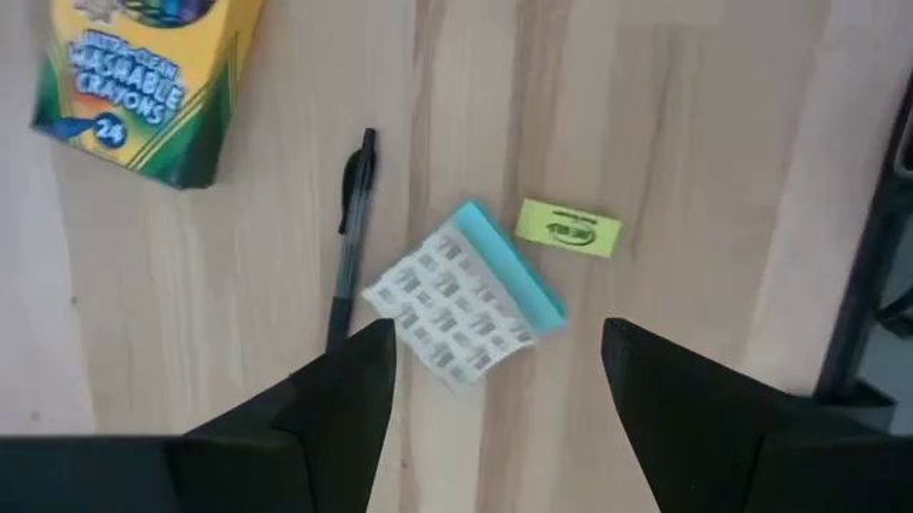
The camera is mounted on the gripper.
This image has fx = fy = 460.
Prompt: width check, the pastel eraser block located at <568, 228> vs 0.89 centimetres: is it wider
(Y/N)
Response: Y

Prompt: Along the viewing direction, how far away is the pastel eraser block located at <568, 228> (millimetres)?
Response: Somewhere near 230 millimetres.

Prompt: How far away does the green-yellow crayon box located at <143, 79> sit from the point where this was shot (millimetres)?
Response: I'd estimate 199 millimetres.

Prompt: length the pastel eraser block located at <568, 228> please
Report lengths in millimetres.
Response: Estimated 50 millimetres.

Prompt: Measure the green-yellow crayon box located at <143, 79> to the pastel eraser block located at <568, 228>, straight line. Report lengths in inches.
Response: 8.0 inches or so.

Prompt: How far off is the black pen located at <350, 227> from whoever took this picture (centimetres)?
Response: That's 23.4 centimetres.

